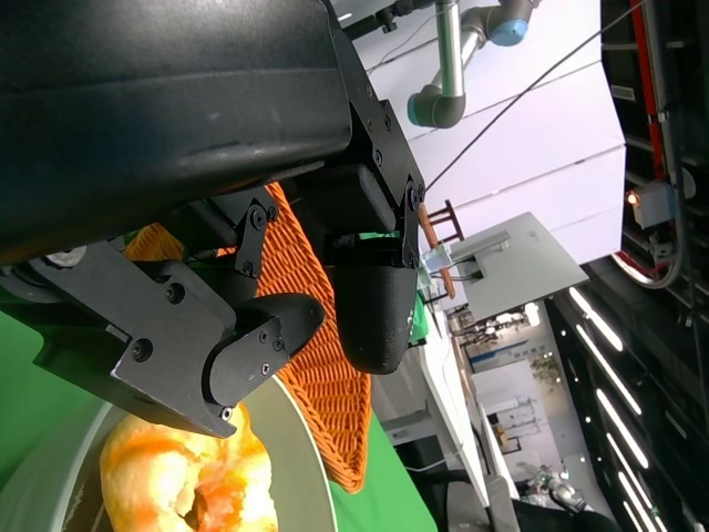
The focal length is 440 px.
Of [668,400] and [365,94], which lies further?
[668,400]

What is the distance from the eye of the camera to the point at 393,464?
2.362 feet

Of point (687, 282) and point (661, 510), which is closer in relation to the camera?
point (687, 282)

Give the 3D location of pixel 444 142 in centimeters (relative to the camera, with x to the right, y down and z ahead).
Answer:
(36.8, -54.9, 191.8)

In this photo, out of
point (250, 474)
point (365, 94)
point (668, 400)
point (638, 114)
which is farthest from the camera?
point (668, 400)

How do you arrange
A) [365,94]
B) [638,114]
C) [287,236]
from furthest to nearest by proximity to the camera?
[638,114], [287,236], [365,94]

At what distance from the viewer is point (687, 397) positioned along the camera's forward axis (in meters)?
4.54

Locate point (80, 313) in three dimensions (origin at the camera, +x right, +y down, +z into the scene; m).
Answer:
(-0.051, 0.008, 0.078)

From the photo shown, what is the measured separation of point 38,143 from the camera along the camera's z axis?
1.99 inches

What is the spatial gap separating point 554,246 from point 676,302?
3.98 m

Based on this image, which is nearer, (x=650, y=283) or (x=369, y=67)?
(x=369, y=67)

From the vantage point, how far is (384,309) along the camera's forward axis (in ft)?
0.42

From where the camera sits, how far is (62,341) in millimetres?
82

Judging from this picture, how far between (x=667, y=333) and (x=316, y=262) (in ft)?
16.77

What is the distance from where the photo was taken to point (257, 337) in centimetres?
10.9

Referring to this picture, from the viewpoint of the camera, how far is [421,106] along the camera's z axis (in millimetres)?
1437

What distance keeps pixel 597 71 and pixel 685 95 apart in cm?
229.2

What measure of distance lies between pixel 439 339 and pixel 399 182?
143.1 centimetres

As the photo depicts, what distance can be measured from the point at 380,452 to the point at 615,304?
5260 mm

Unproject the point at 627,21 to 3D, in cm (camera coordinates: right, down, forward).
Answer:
(215.6, -198.6, 347.2)

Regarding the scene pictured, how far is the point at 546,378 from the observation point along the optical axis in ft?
16.56

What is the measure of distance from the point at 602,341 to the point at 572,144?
157.35 inches

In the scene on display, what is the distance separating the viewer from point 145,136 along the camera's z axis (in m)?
0.06
